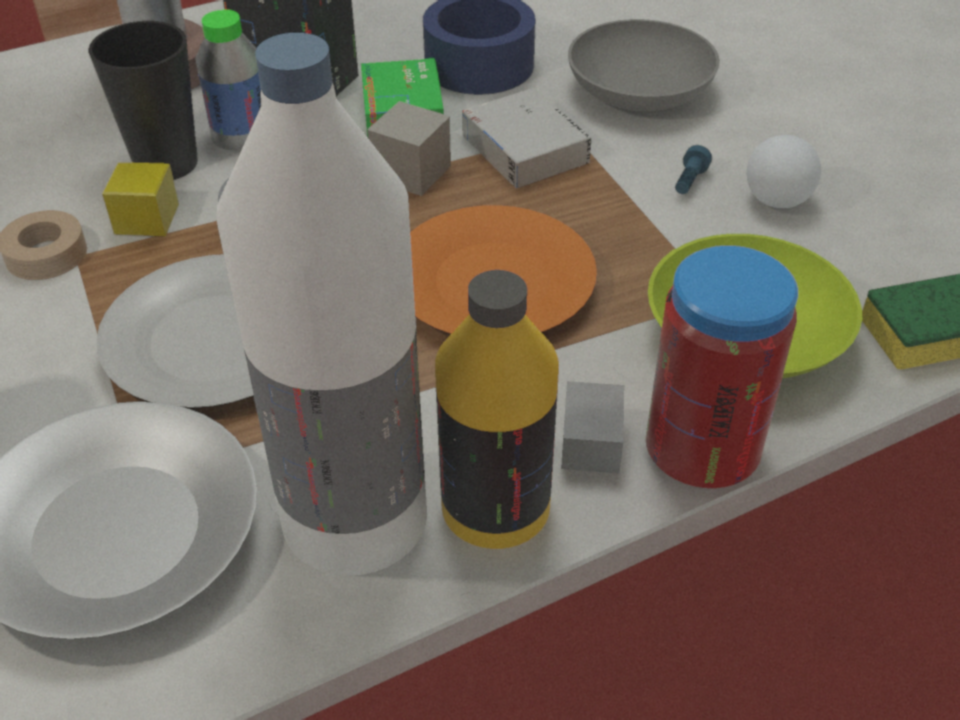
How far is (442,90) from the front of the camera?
102.5cm

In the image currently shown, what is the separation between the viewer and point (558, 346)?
0.786m

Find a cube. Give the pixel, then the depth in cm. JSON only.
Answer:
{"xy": [141, 199], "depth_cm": 85.0}

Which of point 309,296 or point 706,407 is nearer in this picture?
point 309,296

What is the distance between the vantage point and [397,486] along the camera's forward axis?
0.615 meters

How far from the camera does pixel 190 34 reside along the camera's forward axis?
103.0 cm

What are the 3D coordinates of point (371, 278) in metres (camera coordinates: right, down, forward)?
(-0.049, -0.037, 0.507)

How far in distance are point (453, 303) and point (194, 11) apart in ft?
1.706

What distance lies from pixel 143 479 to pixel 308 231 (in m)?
0.284

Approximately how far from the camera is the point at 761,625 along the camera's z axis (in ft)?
5.006

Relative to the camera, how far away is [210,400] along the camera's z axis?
2.398ft

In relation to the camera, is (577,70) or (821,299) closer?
(821,299)

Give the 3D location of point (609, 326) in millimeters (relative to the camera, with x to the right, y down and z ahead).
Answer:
(92, -24, 800)

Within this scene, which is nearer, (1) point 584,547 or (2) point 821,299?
(1) point 584,547

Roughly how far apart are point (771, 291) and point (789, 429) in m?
0.148

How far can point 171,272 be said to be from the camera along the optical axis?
823 millimetres

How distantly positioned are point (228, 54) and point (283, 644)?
19.67 inches

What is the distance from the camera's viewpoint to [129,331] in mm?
783
